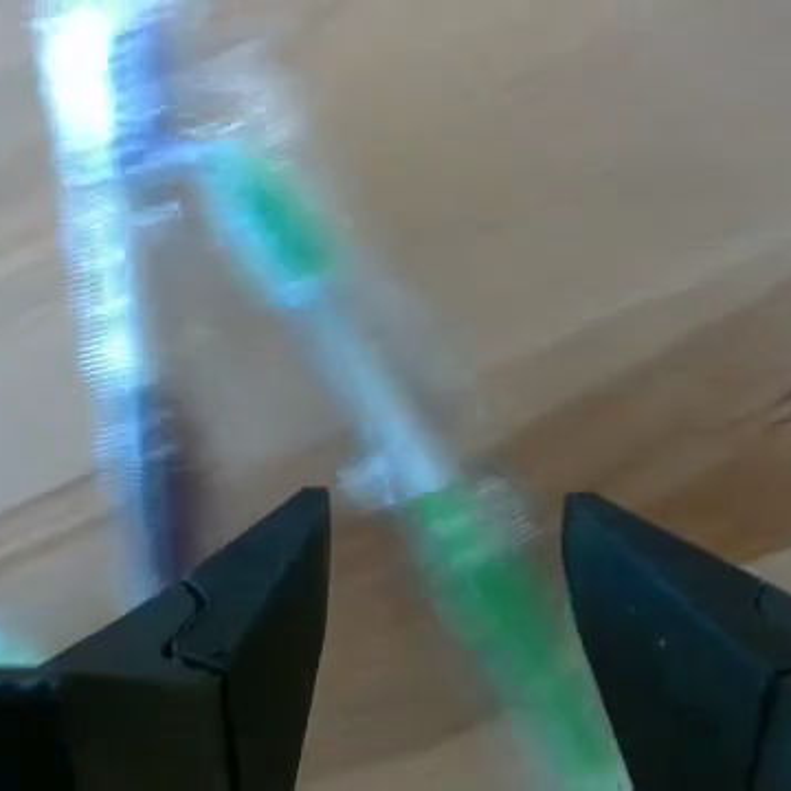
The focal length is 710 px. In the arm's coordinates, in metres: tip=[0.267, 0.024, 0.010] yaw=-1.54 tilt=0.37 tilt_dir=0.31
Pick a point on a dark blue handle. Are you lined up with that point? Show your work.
Dark blue handle: at (119, 376)
Spot straight below the gripper: (442, 519)
Gap right in the picture ~ -0.057 m
Gap up in the picture ~ 0.024 m
Picture right, in the arm's axes = (cos(yaw), sin(yaw)) = (cos(-1.54), sin(-1.54)) = (0.031, -1.000)
Picture up, in the arm's axes = (-sin(yaw), cos(yaw)) = (1.000, 0.031)
Move = gap right * picture right + gap up * picture up = -0.057 * (0.031, -1.000) + 0.024 * (1.000, 0.031) = (0.022, 0.058) m
Goal = tip + move = (0.267, 0.024) + (0.022, 0.058) = (0.289, 0.082) m
Distance to move = sqrt(0.022**2 + 0.058**2) = 0.062 m
Lined up (within 0.02 m)? 0.062 >= 0.02, so no
